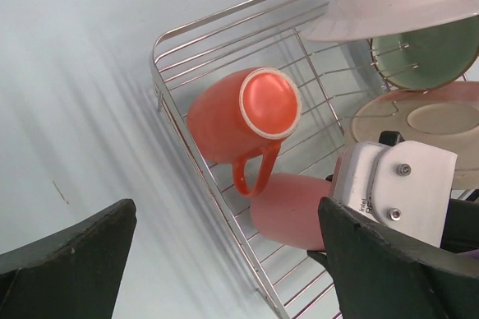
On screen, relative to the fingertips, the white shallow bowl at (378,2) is higher.
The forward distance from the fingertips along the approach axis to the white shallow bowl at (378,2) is 0.21 m.
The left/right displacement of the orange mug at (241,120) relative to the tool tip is 0.01 m to the right.
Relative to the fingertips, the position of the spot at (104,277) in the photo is lower.
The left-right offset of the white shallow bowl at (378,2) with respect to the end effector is 0.13 m to the right.
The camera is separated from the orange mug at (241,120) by 0.25 m.
